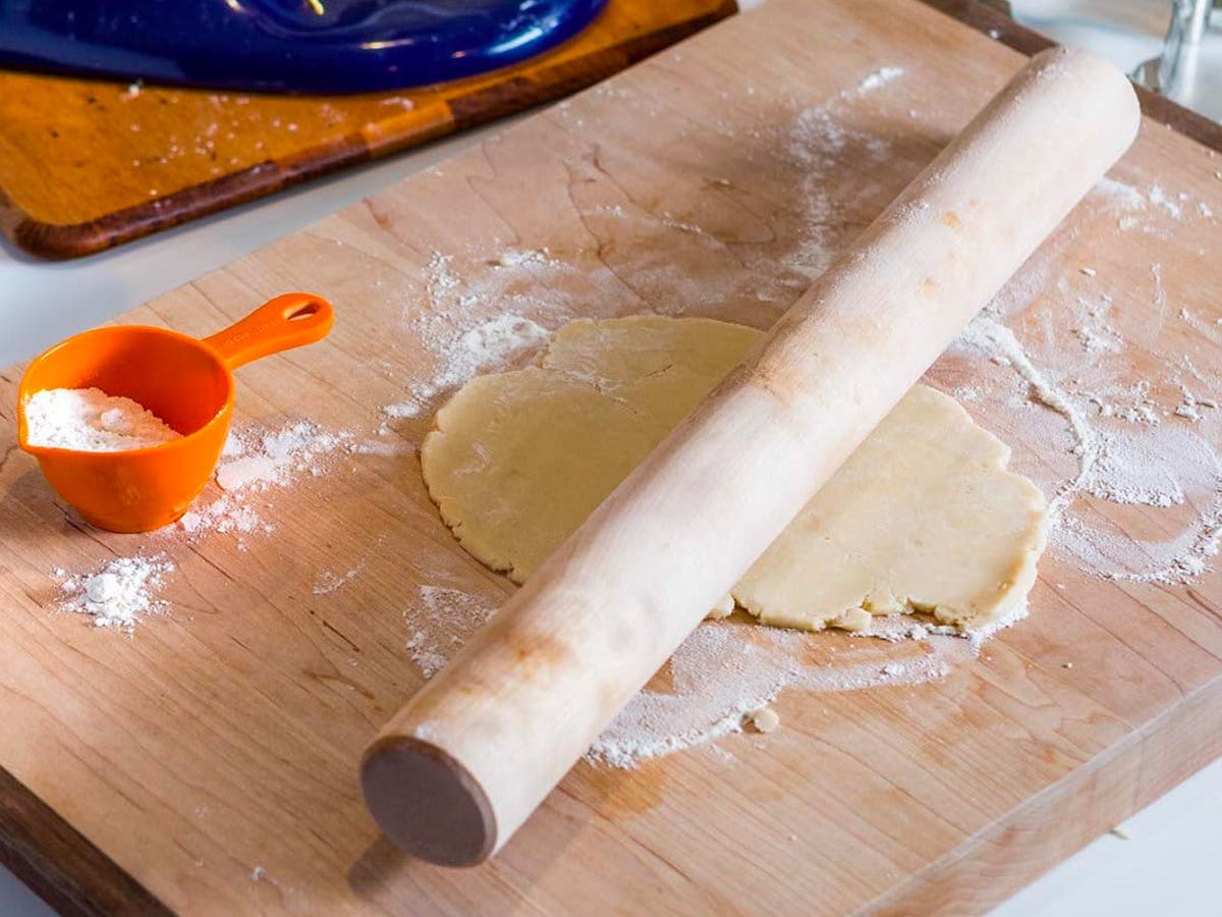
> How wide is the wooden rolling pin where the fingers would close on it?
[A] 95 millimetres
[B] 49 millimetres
[B]
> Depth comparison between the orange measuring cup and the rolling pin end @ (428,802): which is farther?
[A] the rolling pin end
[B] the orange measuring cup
[B]
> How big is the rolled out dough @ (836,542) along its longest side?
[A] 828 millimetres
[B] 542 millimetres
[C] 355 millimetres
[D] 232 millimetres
[D]
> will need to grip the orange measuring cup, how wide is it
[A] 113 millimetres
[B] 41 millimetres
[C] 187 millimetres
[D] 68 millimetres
[D]
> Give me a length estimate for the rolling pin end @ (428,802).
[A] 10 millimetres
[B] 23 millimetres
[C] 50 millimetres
[C]
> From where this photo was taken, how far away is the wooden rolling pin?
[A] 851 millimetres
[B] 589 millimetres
[A]
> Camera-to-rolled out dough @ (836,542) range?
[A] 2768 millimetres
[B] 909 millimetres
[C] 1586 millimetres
[B]
